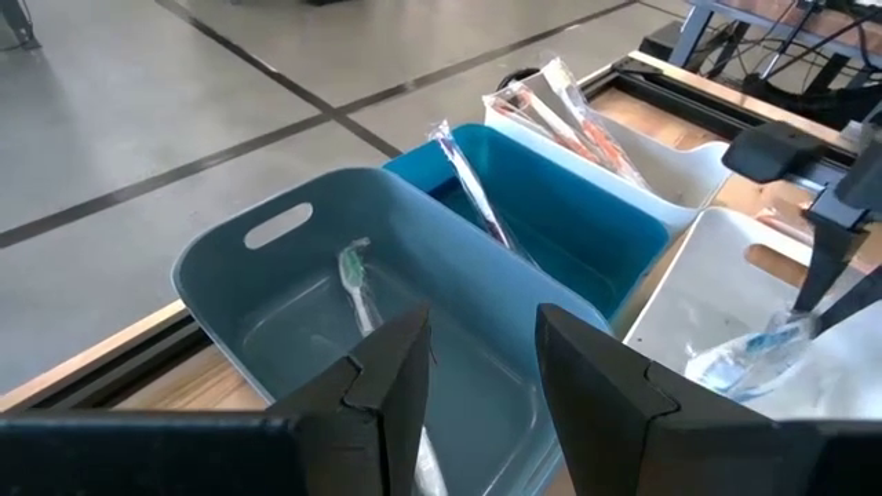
Q: Suppose you drive the end effector forward by 0.17 m. Would you still come up short of the blue bin at (593, 240)? Return a boolean.
A: True
Q: side-to-side offset of the blue bin at (593, 240) from fingertips
A: 0.109 m to the right
